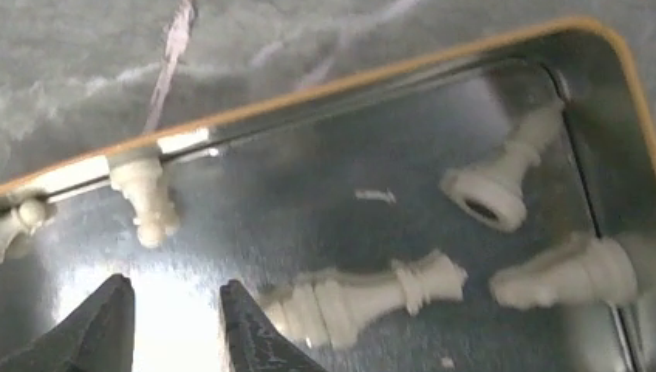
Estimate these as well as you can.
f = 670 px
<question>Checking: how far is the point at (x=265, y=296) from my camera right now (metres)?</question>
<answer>0.201 metres</answer>
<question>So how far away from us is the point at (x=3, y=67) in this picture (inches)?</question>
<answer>8.0 inches</answer>
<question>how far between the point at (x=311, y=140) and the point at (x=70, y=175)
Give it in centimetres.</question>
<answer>7.1 centimetres</answer>
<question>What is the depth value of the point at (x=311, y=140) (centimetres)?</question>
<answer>20.0 centimetres</answer>
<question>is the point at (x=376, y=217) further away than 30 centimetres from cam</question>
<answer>no</answer>
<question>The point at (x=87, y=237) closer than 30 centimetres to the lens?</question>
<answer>yes</answer>
